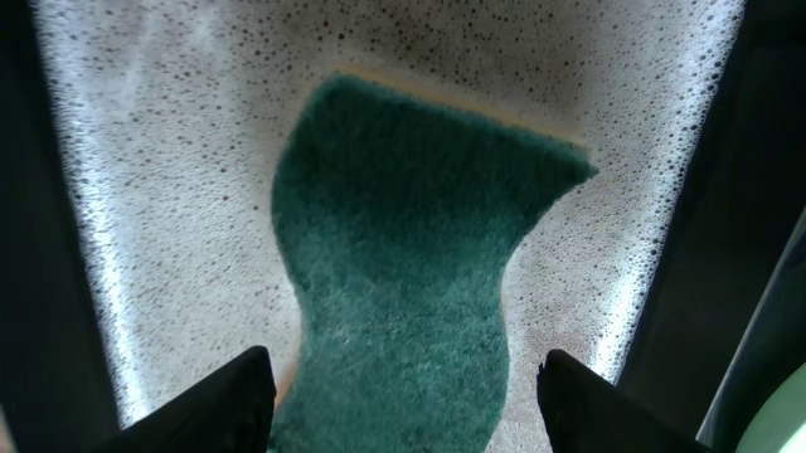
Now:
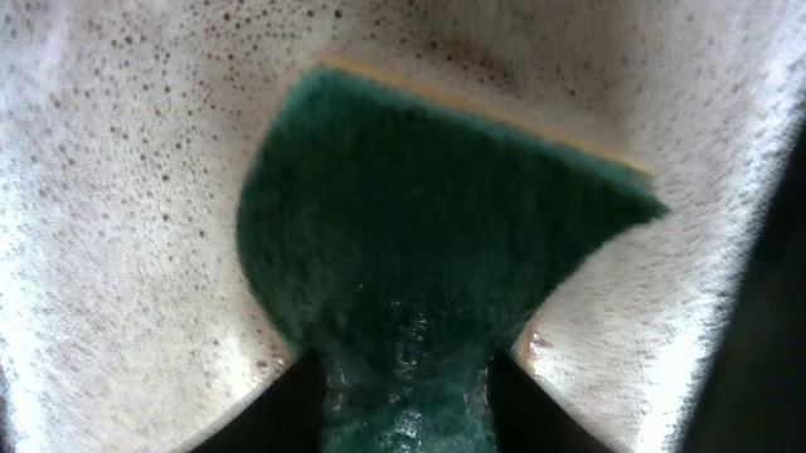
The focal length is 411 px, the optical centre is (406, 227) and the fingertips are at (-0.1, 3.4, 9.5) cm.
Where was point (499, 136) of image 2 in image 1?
[467, 121]
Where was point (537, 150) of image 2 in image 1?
[496, 131]
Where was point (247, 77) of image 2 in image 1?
[279, 91]
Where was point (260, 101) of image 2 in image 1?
[289, 107]
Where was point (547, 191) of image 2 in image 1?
[506, 162]
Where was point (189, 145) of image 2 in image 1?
[240, 146]
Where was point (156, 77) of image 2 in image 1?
[210, 99]
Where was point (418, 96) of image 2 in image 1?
[409, 94]
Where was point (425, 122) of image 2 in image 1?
[413, 112]
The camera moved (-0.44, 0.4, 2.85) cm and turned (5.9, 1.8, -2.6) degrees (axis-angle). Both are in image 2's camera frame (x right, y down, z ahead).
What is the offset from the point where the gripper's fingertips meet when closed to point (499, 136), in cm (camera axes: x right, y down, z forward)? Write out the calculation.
Match in image 1: (467, 121)
Lens distortion: small
With the camera's turn undone = (467, 121) rotated by (-5.9, -1.8, 2.6) degrees = (456, 168)
Disparity in x = 456 - 499 = -43 px
Pixels from centre = 456 - 406 = 50 px
Depth = (focal length × move right - pixels from centre × move ahead) / disparity = (411 × (-0.44) - 50 × 2.85) / (-43) = (-180.84 - 142.5) / (-43) = -323.34 / (-43) = 7.5 cm
Right of the camera = (x - centre x) × depth / focal length = (499 - 406) × 7.5 / 411 = 1.7 cm
Down from the camera = (y - centre y) × depth / focal length = (136 - 227) × 7.5 / 411 = -1.7 cm
Offset = (right, down, depth) - fingertips = (1.7, -1.7, 7.5) - (-0.1, 3.4, 9.5) = (1.8, -5.1, -2.0) cm
Between the fingers? no
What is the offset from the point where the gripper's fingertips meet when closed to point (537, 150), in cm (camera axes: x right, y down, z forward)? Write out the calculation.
Match in image 1: (496, 131)
Lens distortion: small
With the camera's turn undone = (496, 131) rotated by (-5.9, -1.8, 2.6) degrees = (484, 179)
Disparity in x = 484 - 537 = -53 px
Pixels from centre = 484 - 406 = 78 px
Depth = (focal length × move right - pixels from centre × move ahead) / disparity = (411 × (-0.44) - 78 × 2.85) / (-53) = (-180.84 - 222.3) / (-53) = -403.14 / (-53) = 7.6 cm
Right of the camera = (x - centre x) × depth / focal length = (537 - 406) × 7.6 / 411 = 2.4 cm
Down from the camera = (y - centre y) × depth / focal length = (150 - 227) × 7.6 / 411 = -1.4 cm
Offset = (right, down, depth) - fingertips = (2.4, -1.4, 7.6) - (-0.1, 3.4, 9.5) = (2.5, -4.8, -1.9) cm
Between the fingers? no
